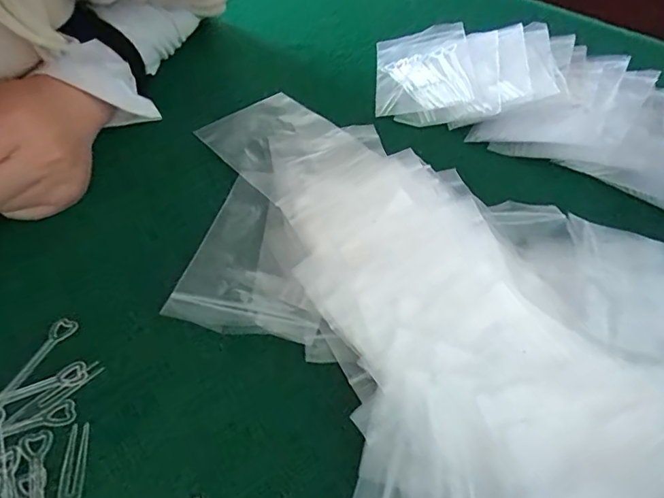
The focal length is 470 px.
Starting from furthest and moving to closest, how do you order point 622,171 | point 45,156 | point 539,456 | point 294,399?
point 622,171, point 45,156, point 294,399, point 539,456

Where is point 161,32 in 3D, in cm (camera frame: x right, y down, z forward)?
(-14.1, -17.8, 38.8)

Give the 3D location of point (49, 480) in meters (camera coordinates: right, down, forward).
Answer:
(-0.115, 0.094, 0.191)

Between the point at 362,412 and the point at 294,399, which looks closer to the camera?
the point at 362,412

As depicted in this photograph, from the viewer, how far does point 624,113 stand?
0.340 m

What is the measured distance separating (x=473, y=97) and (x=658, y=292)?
0.194 meters

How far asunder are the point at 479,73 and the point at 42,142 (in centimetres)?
31.5

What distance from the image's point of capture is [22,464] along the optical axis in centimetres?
19.2

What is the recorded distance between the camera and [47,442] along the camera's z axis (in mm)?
200

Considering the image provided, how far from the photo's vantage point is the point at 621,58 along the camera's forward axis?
1.251 ft

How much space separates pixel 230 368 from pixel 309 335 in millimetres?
45

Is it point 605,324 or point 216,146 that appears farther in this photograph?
point 216,146

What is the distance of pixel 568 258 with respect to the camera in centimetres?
26.7

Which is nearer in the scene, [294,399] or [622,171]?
[294,399]

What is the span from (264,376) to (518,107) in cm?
26.8

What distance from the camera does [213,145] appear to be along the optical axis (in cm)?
33.8

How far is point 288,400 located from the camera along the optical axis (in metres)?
0.230

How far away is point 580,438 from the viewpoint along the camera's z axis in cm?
19.5

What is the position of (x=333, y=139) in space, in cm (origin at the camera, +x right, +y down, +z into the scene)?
(0.1, -7.8, 33.6)

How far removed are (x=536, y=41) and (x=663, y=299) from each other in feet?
0.816

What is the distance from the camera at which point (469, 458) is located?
0.187 meters

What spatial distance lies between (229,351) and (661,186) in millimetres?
302

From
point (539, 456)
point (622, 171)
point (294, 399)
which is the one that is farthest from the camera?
point (622, 171)
